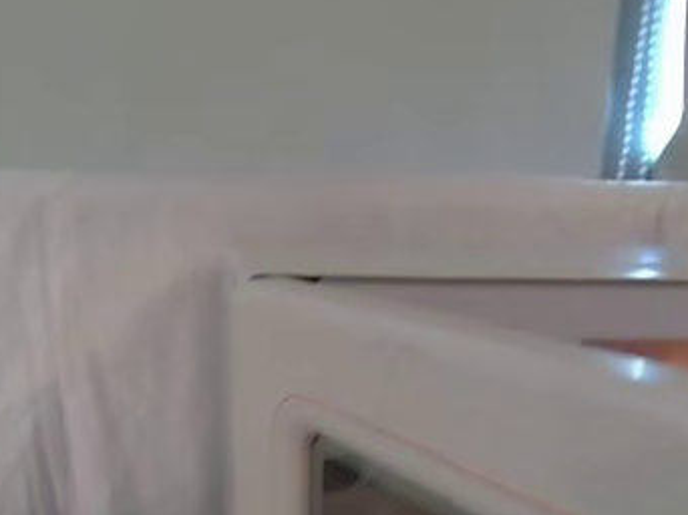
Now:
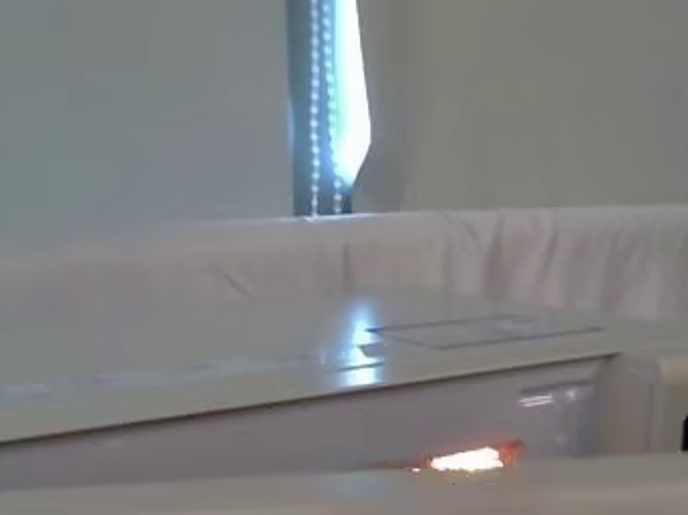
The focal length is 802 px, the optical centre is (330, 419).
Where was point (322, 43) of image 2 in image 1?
[649, 33]
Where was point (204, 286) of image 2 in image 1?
[541, 231]
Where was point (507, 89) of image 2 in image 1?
out of view
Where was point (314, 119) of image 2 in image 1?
[632, 100]
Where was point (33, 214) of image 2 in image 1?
[390, 169]
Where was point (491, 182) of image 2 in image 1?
out of view
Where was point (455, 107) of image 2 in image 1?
out of view
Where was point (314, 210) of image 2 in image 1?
[619, 181]
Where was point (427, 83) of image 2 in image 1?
out of view
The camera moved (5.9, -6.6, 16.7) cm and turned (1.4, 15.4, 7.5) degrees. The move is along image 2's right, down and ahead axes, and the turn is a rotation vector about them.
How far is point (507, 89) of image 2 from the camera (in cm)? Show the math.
Match in image 1: out of view, so can't triangulate
Estimated depth ≈ 88.6 cm
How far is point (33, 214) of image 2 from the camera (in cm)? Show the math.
Match in image 1: (390, 169)
Lens distortion: small
With the camera's turn undone = (390, 169) rotated by (-1.4, -15.4, -7.5) degrees = (141, 194)
Parallax in x = 141 − 33 = 108 px
Pixels from centre = 141 − 330 = -189 px
Depth = (focal length × move right − pixels from centre × move ahead) / parallax = (802 × 5.9 − (-189) × 16.7) / 108 = (4731.8 − (-3156.3)) / 108 = 7888.1 / 108 = 73.0 cm
